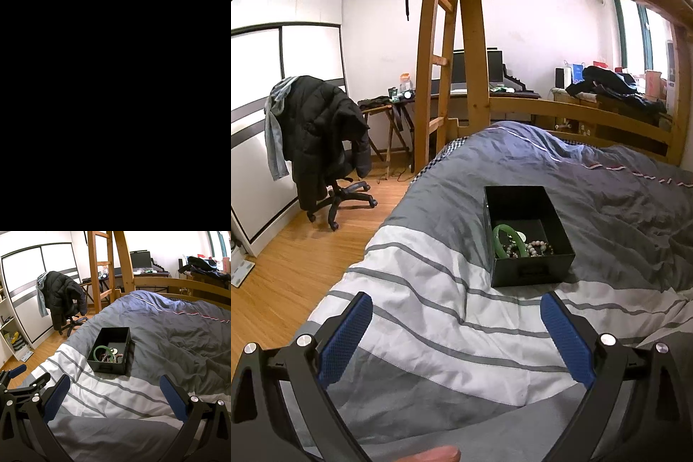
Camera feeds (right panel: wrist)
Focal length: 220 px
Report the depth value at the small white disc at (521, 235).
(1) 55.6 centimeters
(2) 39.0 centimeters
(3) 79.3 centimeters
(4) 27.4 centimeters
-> 2
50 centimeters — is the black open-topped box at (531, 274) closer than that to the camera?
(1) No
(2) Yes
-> 2
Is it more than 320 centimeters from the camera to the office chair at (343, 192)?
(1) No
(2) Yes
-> 1
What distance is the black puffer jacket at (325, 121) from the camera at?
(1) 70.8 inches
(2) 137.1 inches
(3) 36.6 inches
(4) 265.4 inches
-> 3
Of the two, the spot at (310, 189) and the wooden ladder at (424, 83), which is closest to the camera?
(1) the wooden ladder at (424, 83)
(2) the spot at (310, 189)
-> 1
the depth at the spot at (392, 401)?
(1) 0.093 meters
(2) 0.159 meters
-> 2
